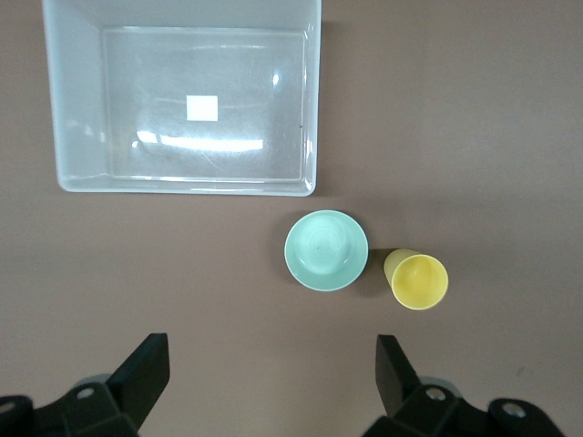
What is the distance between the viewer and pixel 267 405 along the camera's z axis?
0.590m

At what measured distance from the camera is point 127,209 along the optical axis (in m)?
0.539

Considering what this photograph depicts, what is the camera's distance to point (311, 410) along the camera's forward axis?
23.28 inches

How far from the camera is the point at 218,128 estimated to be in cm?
52.0

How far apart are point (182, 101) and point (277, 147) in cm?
15.3

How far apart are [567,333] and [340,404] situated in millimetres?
389

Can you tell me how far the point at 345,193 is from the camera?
536 mm

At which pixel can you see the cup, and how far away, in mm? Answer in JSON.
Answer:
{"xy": [416, 280], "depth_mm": 519}

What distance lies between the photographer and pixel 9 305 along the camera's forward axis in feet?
1.843

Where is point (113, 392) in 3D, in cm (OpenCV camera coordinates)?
(-5.8, 5.5, 11.3)

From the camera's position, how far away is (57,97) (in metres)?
0.425

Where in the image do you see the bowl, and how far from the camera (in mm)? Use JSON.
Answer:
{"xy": [326, 249], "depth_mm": 548}

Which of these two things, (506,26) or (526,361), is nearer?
(506,26)

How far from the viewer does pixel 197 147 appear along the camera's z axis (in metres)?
0.524

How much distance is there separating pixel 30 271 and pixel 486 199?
0.721 metres

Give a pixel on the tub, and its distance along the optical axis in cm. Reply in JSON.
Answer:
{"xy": [183, 100], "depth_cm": 51.3}

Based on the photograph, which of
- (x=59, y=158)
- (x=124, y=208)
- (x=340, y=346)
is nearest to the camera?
(x=59, y=158)

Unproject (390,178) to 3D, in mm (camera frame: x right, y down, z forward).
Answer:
(145, -66, 532)

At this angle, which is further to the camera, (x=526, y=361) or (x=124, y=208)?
(x=526, y=361)

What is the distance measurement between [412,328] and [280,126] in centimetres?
38.1
